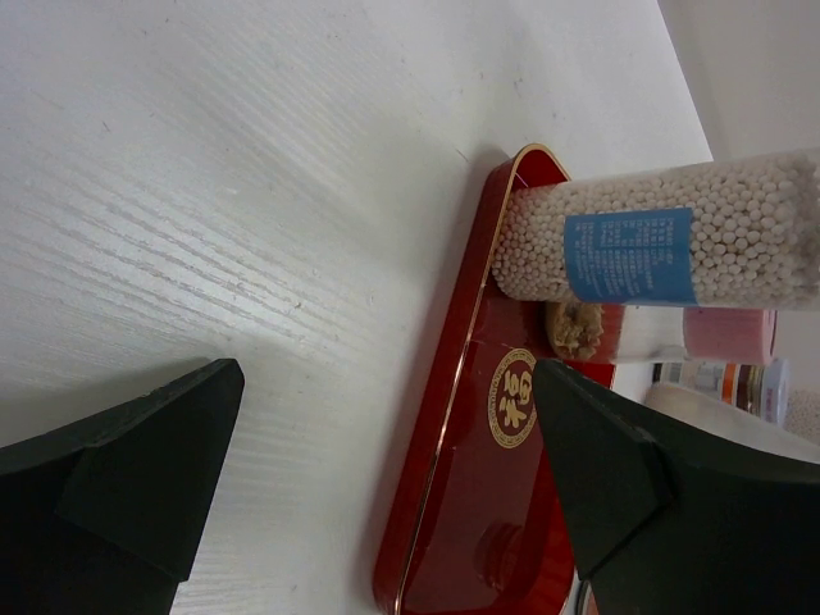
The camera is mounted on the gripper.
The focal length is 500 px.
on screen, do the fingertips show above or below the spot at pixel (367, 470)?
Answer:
above
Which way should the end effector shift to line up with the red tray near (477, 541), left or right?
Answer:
right
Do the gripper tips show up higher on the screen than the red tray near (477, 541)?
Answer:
yes
